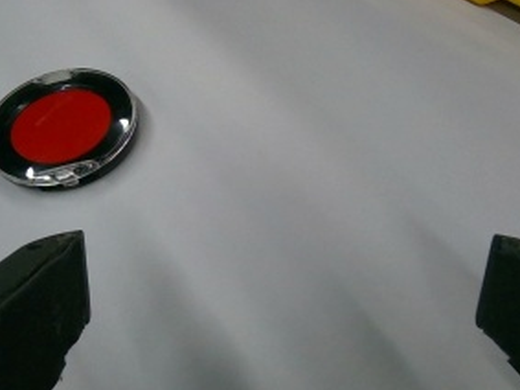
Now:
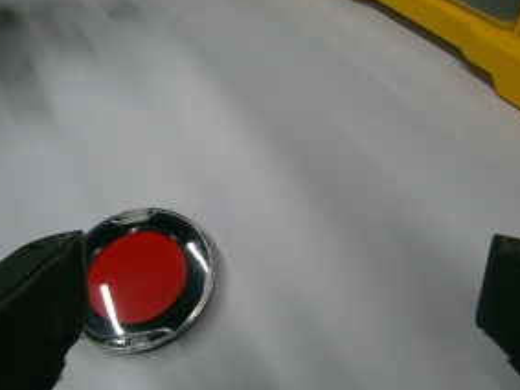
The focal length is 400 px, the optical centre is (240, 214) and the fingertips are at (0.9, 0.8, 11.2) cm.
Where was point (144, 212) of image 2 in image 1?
[66, 72]
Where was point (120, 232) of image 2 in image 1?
[44, 91]
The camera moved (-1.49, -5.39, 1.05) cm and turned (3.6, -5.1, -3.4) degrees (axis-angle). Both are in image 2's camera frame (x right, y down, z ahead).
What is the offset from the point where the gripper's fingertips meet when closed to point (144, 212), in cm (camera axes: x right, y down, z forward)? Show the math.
Match in image 1: (66, 72)
Lens distortion: small
With the camera's turn undone = (66, 72) rotated by (-3.6, 5.1, 3.4) degrees = (117, 95)
Shift in y = 95 - 212 = -117 px
Pixels from centre = 95 - 214 = -119 px
Depth = (focal length · move down - pixels from centre · move ahead) / shift = (400 · (-5.39) - (-119) · 1.05) / (-117) = (-2156 - (-124.95)) / (-117) = -2031.05 / (-117) = 17.4 cm
Right of the camera = (x - centre x) · depth / focal length = (144 - 240) · 17.4 / 400 = -4.2 cm
Down from the camera = (y - centre y) · depth / focal length = (212 - 214) · 17.4 / 400 = -0.1 cm
From the fingertips = (right, down, depth) - fingertips = (-4.2, -0.1, 17.4) - (0.9, 0.8, 11.2) = (-5.1, -0.9, 6.2) cm
Between the fingers? no
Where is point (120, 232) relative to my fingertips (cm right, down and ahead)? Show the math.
Match in image 1: (44, 91)
Lens distortion: small
With the camera's turn undone = (44, 91) rotated by (-3.6, 5.1, 3.4) degrees = (96, 112)
Shift in y = 112 - 232 = -120 px
Pixels from centre = 112 - 214 = -102 px
Depth = (focal length · move down - pixels from centre · move ahead) / shift = (400 · (-5.39) - (-102) · 1.05) / (-120) = (-2156 - (-107.1)) / (-120) = -2048.9 / (-120) = 17.1 cm
Right of the camera = (x - centre x) · depth / focal length = (120 - 240) · 17.1 / 400 = -5.1 cm
Down from the camera = (y - centre y) · depth / focal length = (232 - 214) · 17.1 / 400 = 0.8 cm
From the fingertips = (right, down, depth) - fingertips = (-5.1, 0.8, 17.1) - (0.9, 0.8, 11.2) = (-6.0, 0.0, 5.9) cm
Between the fingers? no
